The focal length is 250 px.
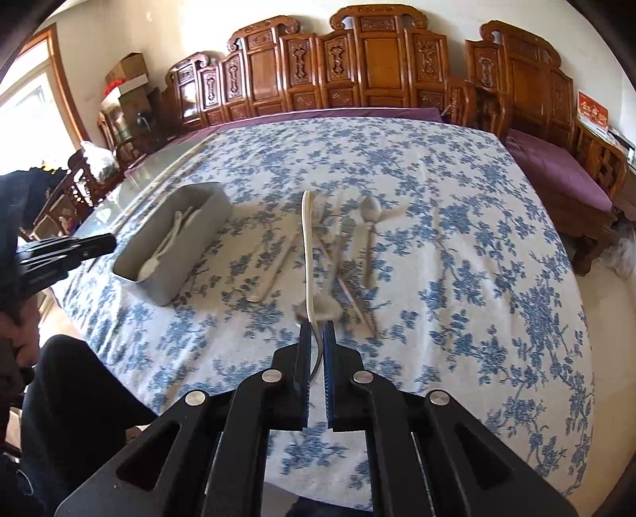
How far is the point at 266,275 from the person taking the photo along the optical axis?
283 millimetres

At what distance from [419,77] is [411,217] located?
1.142m

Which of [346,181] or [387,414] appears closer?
[387,414]

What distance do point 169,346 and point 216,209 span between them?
0.208 m

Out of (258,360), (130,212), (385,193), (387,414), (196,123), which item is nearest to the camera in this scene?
(387,414)

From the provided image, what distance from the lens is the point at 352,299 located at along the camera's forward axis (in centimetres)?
24.3

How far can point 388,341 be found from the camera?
209 millimetres

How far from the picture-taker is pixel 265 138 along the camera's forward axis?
616 millimetres

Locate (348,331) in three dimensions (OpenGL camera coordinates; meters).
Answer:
(0.029, -0.059, -0.223)

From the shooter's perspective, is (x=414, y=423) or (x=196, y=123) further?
(x=196, y=123)

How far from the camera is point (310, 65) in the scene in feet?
3.372

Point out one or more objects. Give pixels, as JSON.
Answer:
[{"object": "white fork", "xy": [307, 247]}]

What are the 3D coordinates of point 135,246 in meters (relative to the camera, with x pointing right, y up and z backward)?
(-0.291, 0.035, -0.315)

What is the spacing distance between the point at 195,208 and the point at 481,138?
71.0cm

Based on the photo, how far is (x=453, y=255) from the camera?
256 millimetres

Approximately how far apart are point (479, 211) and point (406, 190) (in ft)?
0.396

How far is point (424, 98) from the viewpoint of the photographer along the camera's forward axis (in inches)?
37.31

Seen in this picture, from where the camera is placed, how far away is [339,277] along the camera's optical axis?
10.38 inches
